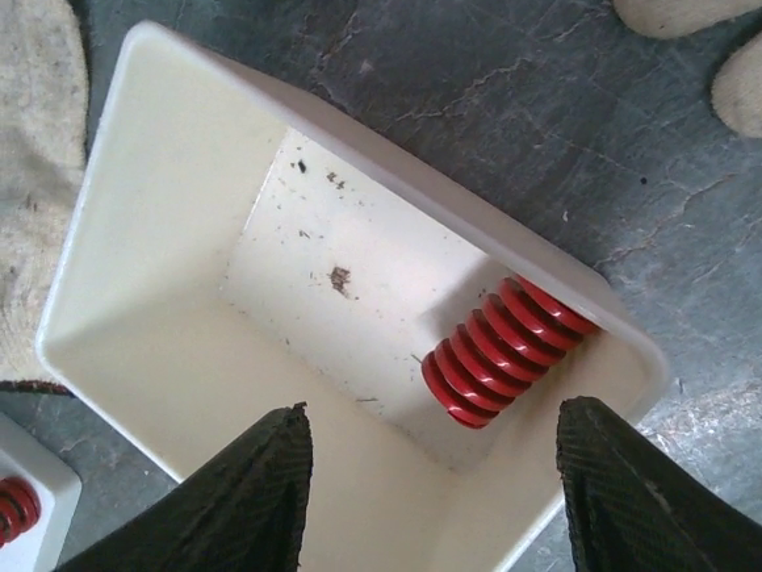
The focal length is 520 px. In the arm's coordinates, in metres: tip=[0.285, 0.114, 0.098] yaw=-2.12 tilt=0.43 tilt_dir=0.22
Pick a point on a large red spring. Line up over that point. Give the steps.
Large red spring: pixel (513, 338)
Where the gripper would land: (481, 339)
Gap right in the picture ≈ 0.009 m
Gap up in the picture ≈ 0.002 m
Picture right, in the arm's axes = (cos(yaw), sin(yaw)) = (cos(-2.12), sin(-2.12)) = (-0.522, -0.853)
Picture up, in the arm's axes = (-sin(yaw), cos(yaw)) = (0.853, -0.522)
Move = gap right · picture right + gap up · picture up = 0.009 · (-0.522, -0.853) + 0.002 · (0.853, -0.522) = (-0.003, -0.009) m
Goal = tip + move = (0.285, 0.114) + (-0.003, -0.009) = (0.282, 0.105) m
Length of the move = √((-0.003)² + (-0.009)²) = 0.009 m
Already lined up (within 0.02 m)? 0.009 < 0.02, so yes
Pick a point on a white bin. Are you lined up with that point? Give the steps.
White bin: pixel (264, 257)
Where the gripper would land: (481, 339)
Gap right in the picture ≈ -0.093 m
Gap up in the picture ≈ 0.017 m
Picture right, in the arm's axes = (cos(yaw), sin(yaw)) = (cos(-2.12), sin(-2.12)) = (-0.522, -0.853)
Picture up, in the arm's axes = (-sin(yaw), cos(yaw)) = (0.853, -0.522)
Move = gap right · picture right + gap up · picture up = -0.093 · (-0.522, -0.853) + 0.017 · (0.853, -0.522) = (0.063, 0.070) m
Goal = tip + move = (0.285, 0.114) + (0.063, 0.070) = (0.348, 0.184) m
Length of the move = √(0.063² + 0.070²) = 0.094 m
Lined up (within 0.02 m)? 0.094 ≥ 0.02, so no
